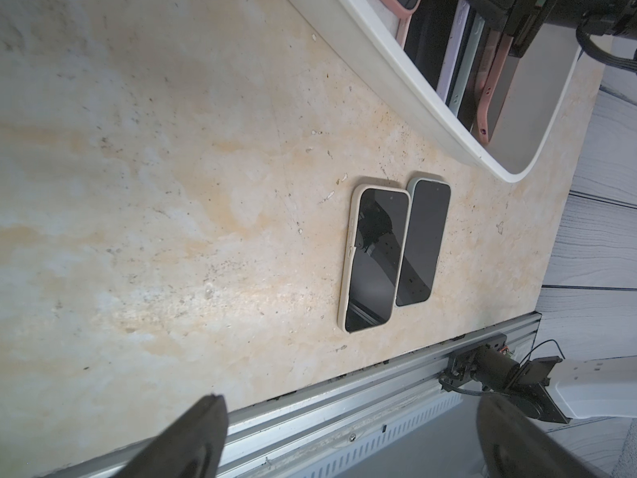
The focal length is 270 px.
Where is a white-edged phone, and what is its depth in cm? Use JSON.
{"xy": [379, 205], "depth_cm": 27.5}
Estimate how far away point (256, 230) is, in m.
0.22
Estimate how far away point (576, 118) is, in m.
0.54
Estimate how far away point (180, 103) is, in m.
0.17
